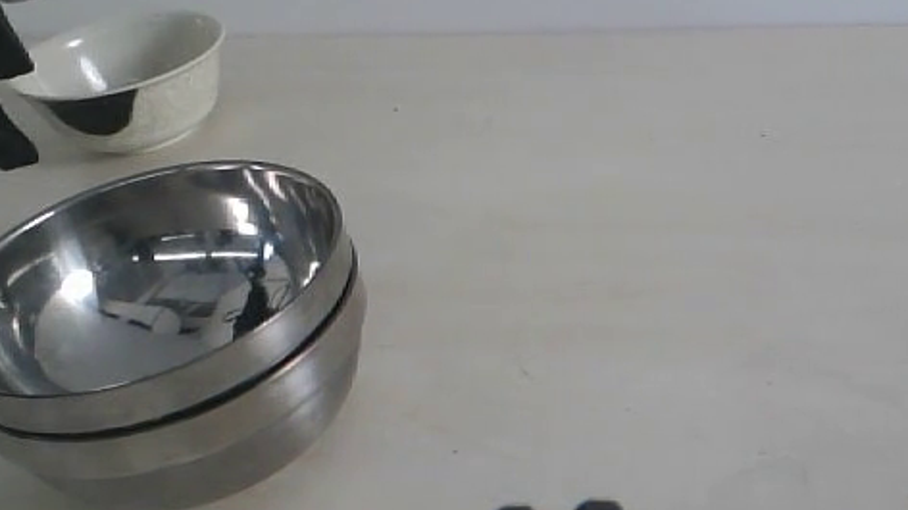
Looking at this photo, what's the depth of the white bowl @ [141, 60] (inches)? Number only.
=> 23.3
The white bowl @ [141, 60] less wide than 10 in?
=> Yes.
